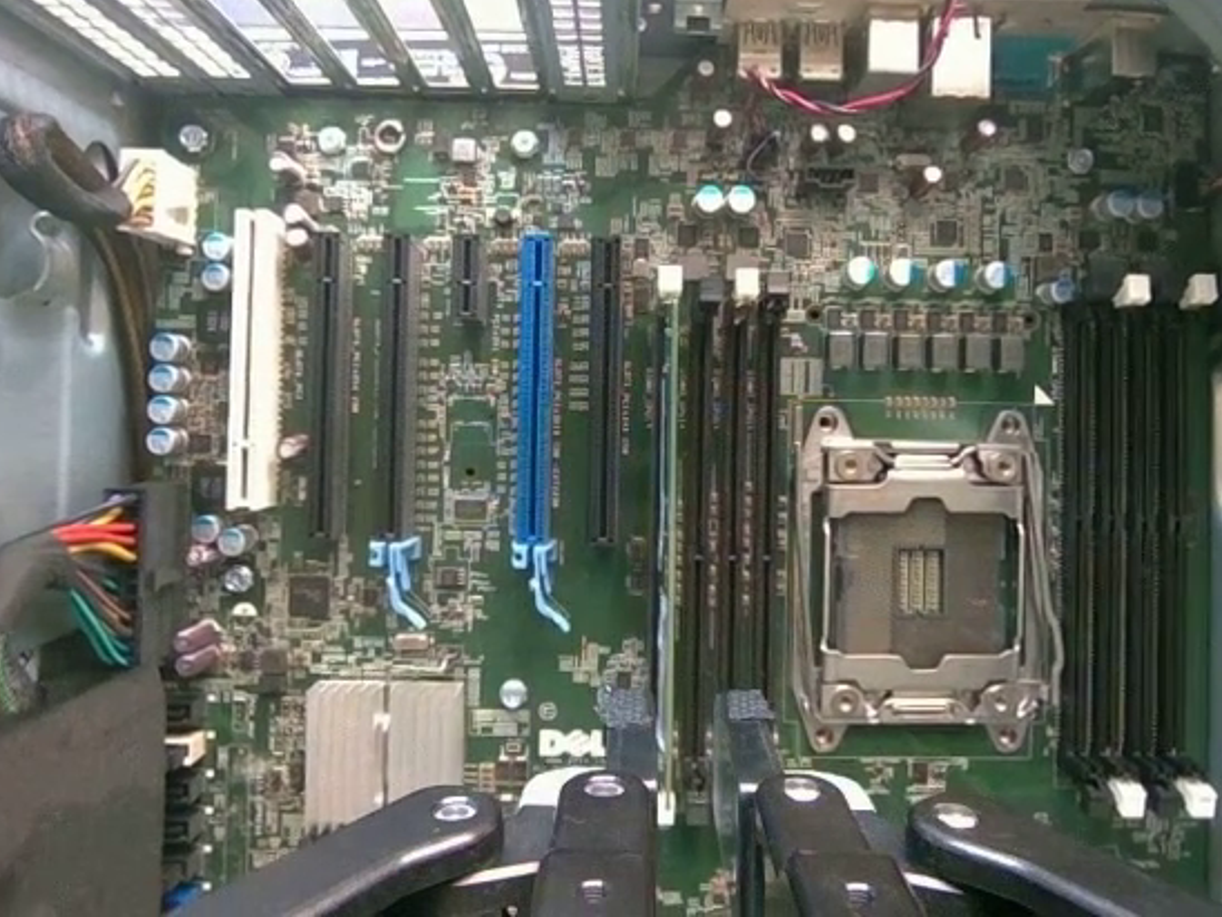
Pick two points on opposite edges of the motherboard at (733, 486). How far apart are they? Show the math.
True size ~ 30.9 cm
Edge pixels: (191, 492), (1203, 482)
Size in pixels = sqrt((1203 - 191)**2 + (492 - 482)**2) = 1012 px
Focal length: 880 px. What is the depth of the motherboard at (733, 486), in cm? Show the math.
Distance from the camera = focal length * true size / size in pixels = 880 * 30.9 / 1012 = 26.9 cm
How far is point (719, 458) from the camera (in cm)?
26.5
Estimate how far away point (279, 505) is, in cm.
26.4
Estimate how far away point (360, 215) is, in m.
0.267
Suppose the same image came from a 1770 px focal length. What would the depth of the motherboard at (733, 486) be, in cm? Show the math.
Distance from the camera = focal length * true size / size in pixels = 1770 * 30.9 / 1012 = 54.0 cm
